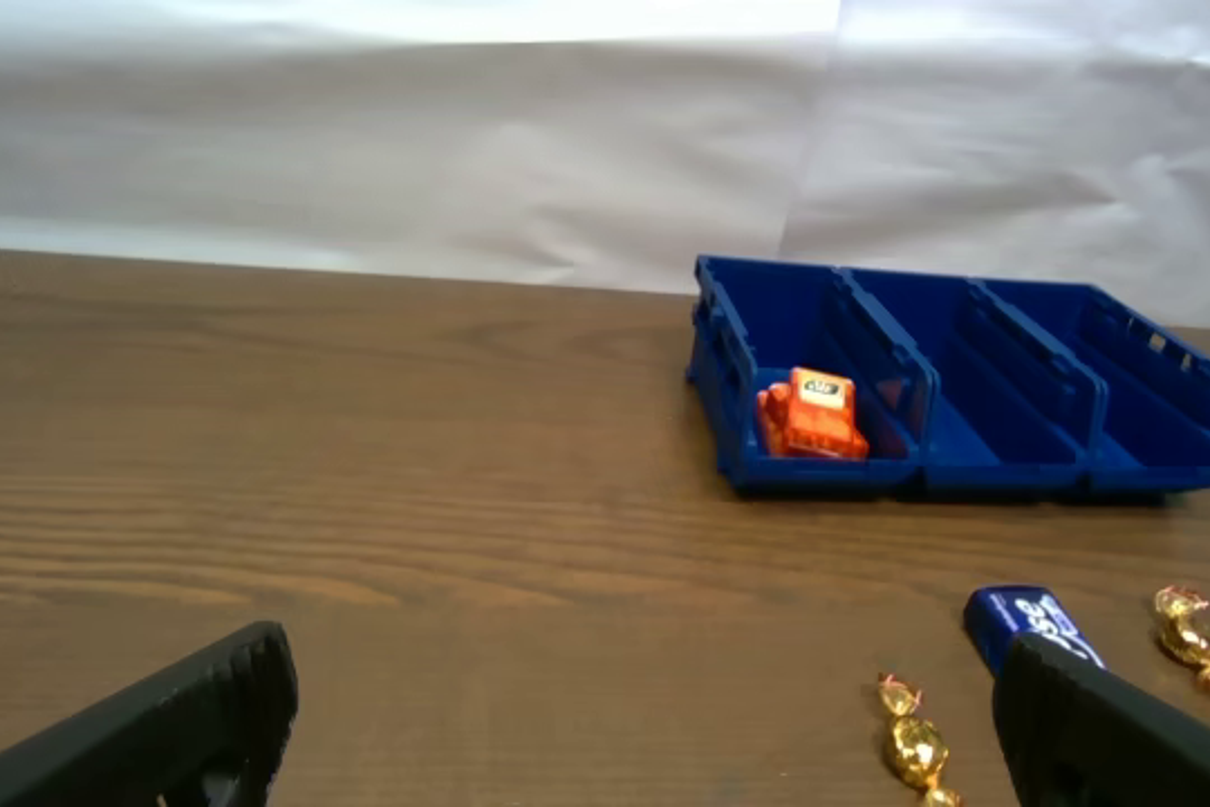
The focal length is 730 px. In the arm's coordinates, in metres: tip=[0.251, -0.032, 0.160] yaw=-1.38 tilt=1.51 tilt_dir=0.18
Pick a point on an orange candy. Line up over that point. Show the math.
Orange candy: pixel (803, 406)
Spot straight below the gripper: below the picture
Error right in the picture: about 0.093 m
Error up in the picture: about 0.283 m
Picture right, in the arm's axes = (cos(yaw), sin(yaw)) = (cos(-1.38), sin(-1.38)) = (0.190, -0.982)
Picture up, in the arm's axes = (-sin(yaw), cos(yaw)) = (0.982, 0.190)
Move = error right * picture right + error up * picture up = 0.093 * (0.190, -0.982) + 0.283 * (0.982, 0.190) = (0.296, -0.038) m
Target = tip + move = (0.251, -0.032) + (0.296, -0.038) = (0.547, -0.070) m
Distance to move = sqrt(0.296^2 + (-0.038)^2) = 0.298 m
Lined up before moving (within 0.02 m)? 0.298 >= 0.02, so no
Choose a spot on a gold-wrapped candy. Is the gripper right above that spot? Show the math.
Gold-wrapped candy: pixel (917, 752)
Spot straight below the gripper: below the picture
Error right in the picture: about 0.122 m
Error up in the picture: about 0.108 m
Picture right, in the arm's axes = (cos(yaw), sin(yaw)) = (cos(-1.38), sin(-1.38)) = (0.190, -0.982)
Picture up, in the arm's axes = (-sin(yaw), cos(yaw)) = (0.982, 0.190)
Move = error right * picture right + error up * picture up = 0.122 * (0.190, -0.982) + 0.108 * (0.982, 0.190) = (0.129, -0.099) m
Target = tip + move = (0.251, -0.032) + (0.129, -0.099) = (0.380, -0.131) m
Distance to move = sqrt(0.129^2 + (-0.099)^2) = 0.163 m
Lined up (within 0.02 m)? 0.163 >= 0.02, so no
